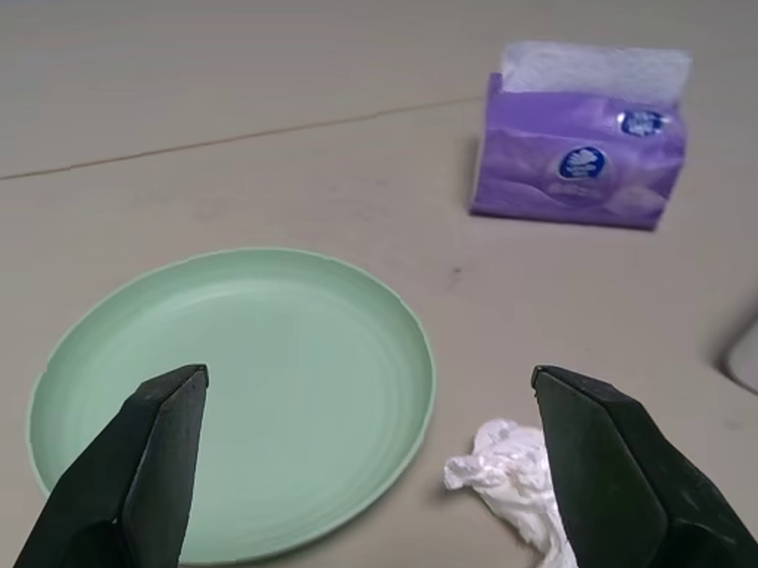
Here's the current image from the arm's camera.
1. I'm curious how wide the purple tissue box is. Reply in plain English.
7.7 cm wide.
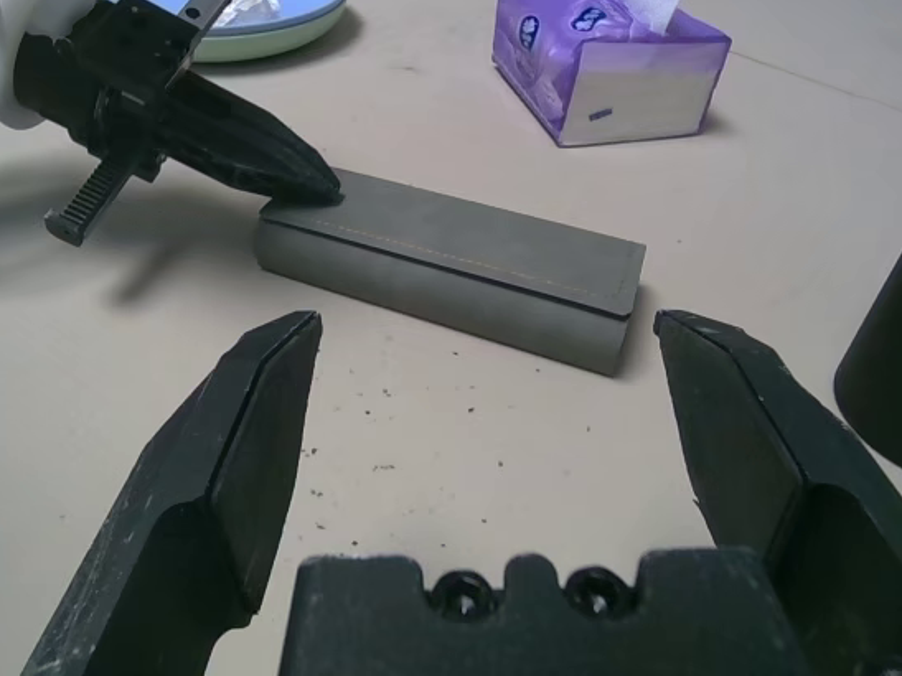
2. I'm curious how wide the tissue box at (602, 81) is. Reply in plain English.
8.3 cm wide.
